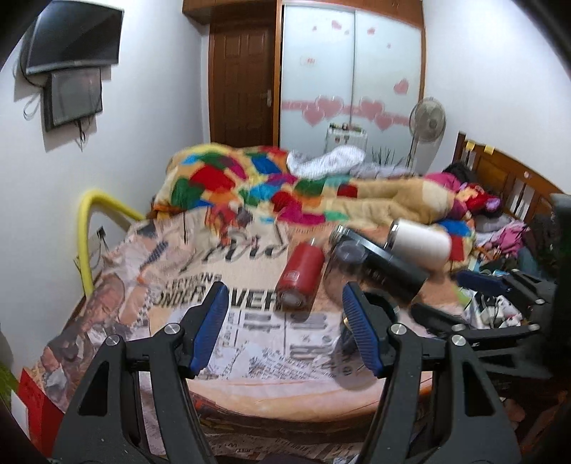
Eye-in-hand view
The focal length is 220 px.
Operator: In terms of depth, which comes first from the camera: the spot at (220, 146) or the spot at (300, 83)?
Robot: The spot at (220, 146).
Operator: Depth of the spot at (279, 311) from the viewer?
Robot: About 344 millimeters.
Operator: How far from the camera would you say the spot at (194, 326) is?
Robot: About 76 millimeters.
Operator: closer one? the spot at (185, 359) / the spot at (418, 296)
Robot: The spot at (185, 359).
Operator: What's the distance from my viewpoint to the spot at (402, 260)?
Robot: About 349 millimeters.
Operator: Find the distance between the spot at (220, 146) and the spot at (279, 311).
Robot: About 939 millimeters.
